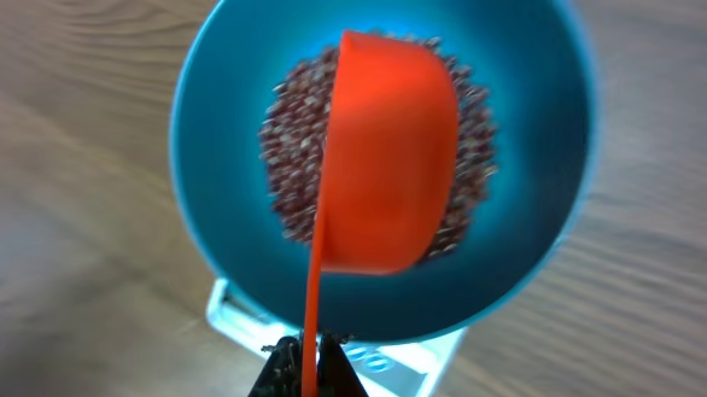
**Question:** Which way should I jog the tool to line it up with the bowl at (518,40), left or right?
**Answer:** Right.

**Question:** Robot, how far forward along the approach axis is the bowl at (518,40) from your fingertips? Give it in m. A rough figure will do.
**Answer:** About 0.10 metres.

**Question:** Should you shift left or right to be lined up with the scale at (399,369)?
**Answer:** Right.

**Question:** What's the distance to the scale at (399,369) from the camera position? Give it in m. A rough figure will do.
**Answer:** About 0.23 metres.

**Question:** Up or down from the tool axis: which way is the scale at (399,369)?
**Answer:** Down.

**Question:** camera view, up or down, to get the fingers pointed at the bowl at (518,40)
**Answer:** Up.

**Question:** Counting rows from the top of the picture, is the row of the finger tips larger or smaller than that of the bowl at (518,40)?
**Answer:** Larger.

